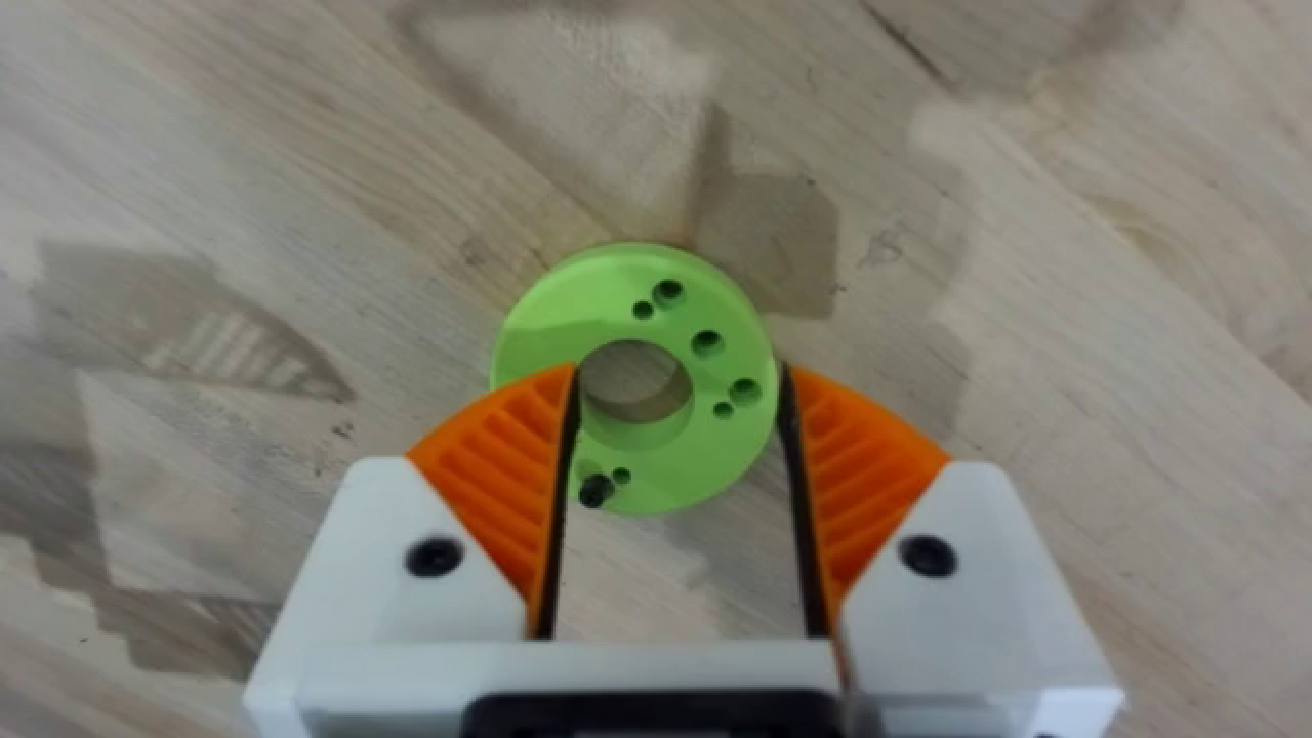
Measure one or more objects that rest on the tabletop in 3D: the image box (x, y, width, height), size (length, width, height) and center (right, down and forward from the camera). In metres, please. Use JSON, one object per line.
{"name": "green plastic disc", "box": [492, 242, 287, 273], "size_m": [0.088, 0.079, 0.019], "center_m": [-0.002, 0.001, 0.238]}

